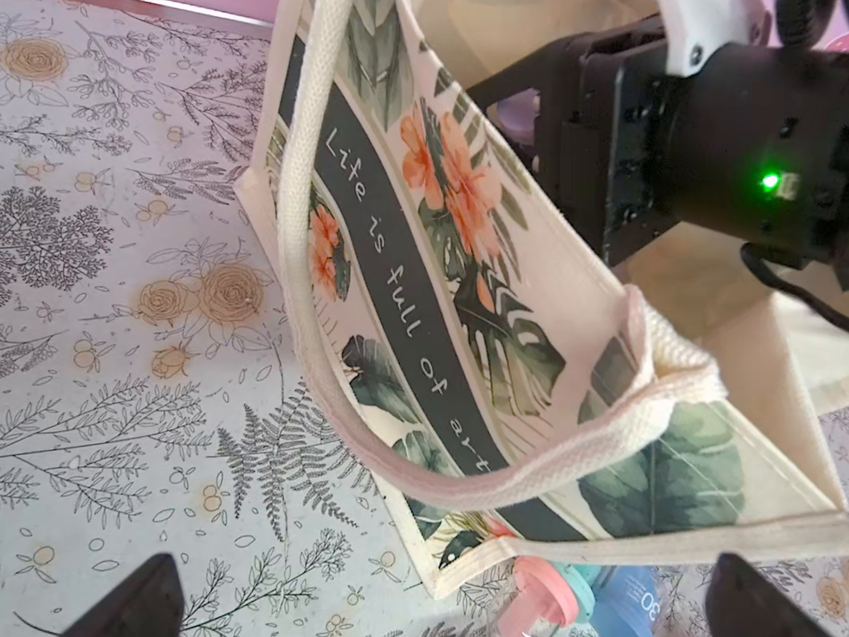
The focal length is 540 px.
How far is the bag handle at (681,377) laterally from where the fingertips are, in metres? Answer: 0.056 right
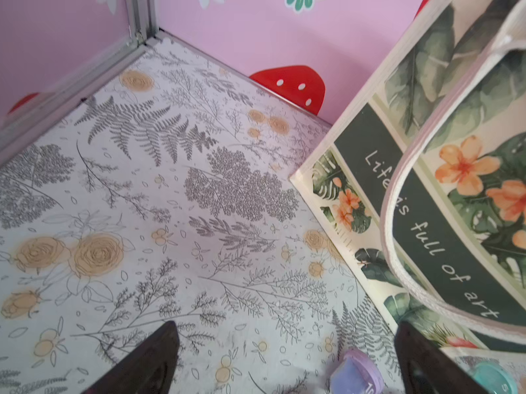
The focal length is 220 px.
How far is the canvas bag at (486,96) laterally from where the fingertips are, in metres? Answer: 0.142 right
